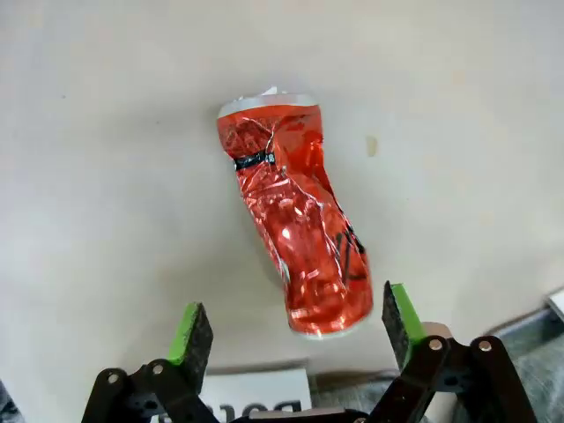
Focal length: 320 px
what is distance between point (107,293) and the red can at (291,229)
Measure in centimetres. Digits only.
14.0
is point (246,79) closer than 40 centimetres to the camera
yes
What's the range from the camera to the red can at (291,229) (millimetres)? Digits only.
155
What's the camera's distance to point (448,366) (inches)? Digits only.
3.5
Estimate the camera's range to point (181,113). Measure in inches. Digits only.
6.9
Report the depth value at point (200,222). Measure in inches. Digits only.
7.5
